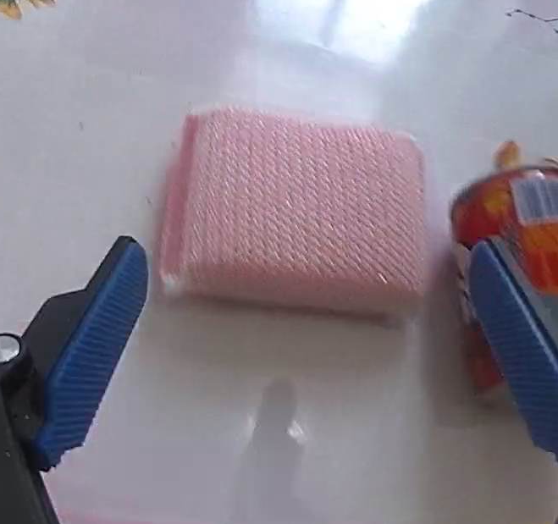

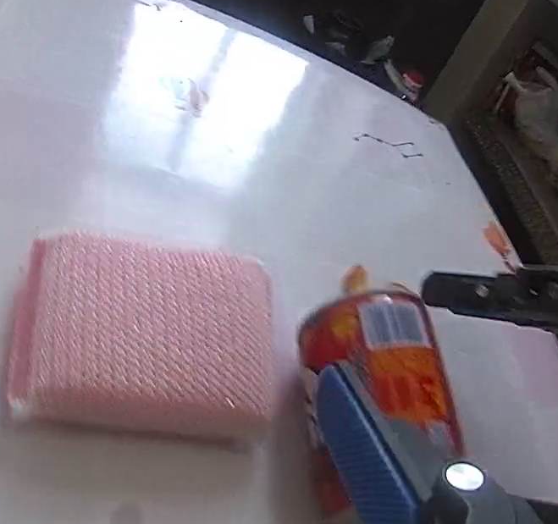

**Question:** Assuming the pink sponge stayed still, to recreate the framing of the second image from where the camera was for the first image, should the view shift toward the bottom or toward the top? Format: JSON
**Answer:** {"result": "toward the top"}

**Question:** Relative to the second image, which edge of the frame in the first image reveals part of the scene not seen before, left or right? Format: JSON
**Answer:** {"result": "left"}

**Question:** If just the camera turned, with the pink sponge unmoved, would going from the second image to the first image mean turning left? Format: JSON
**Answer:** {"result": "yes"}

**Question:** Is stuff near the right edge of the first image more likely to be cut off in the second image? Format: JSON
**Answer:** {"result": "no"}

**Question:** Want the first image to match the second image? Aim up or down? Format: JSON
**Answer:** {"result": "up"}

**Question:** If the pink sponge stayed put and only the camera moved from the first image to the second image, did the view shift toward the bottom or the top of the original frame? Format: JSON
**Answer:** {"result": "the top"}

